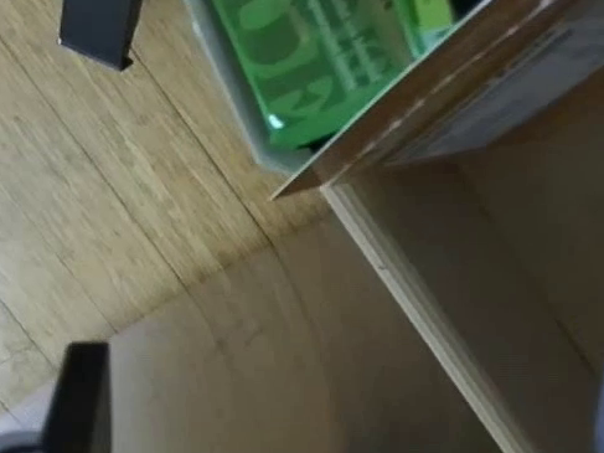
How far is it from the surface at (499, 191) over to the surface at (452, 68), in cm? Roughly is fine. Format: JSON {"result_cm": 17}
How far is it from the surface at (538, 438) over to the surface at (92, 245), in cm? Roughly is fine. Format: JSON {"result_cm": 87}
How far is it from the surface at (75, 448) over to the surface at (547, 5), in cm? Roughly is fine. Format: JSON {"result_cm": 14}
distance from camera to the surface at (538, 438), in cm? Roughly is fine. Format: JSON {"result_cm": 33}
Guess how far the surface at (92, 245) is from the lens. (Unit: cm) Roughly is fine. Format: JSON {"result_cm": 113}
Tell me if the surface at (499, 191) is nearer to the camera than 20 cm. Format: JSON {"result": false}
